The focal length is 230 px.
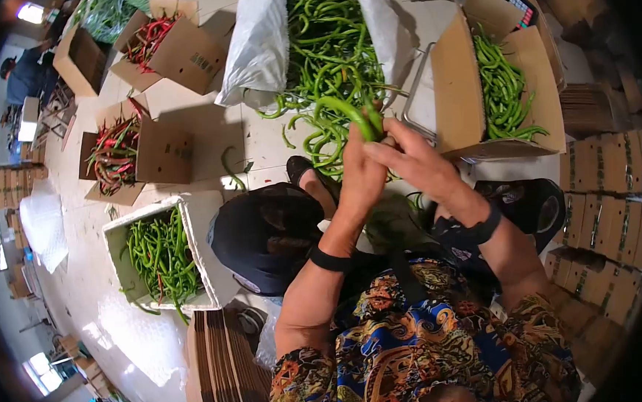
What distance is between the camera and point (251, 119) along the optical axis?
726 mm

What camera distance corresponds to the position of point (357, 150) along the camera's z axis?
0.276 meters

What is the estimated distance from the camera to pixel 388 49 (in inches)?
21.64

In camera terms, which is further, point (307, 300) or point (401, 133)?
point (307, 300)

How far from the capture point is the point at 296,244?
33.1 cm

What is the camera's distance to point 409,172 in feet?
0.796

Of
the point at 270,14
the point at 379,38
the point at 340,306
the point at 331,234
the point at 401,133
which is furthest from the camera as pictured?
the point at 379,38

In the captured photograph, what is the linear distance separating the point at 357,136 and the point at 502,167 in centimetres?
70.2

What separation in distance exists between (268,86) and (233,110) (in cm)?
21.9

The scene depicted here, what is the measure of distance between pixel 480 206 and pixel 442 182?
6.3cm

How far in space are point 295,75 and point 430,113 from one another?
45.9cm

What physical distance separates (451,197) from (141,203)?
3.696ft

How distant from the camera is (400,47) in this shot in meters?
0.583

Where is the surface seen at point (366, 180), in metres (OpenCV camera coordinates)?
(0.055, -0.024, 0.269)

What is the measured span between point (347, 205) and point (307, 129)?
49.2 centimetres

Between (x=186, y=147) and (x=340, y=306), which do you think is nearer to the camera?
(x=340, y=306)

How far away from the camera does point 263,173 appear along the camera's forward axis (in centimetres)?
74.6

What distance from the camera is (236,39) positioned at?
18.02 inches

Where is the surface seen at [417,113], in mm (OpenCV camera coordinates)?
(289, -257, 595)

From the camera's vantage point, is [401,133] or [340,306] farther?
[340,306]

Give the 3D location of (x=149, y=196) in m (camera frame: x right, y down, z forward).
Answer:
(-0.771, -0.013, 0.805)

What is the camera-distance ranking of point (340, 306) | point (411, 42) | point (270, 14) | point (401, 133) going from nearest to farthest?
point (401, 133) → point (340, 306) → point (270, 14) → point (411, 42)

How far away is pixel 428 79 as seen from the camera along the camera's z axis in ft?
1.908
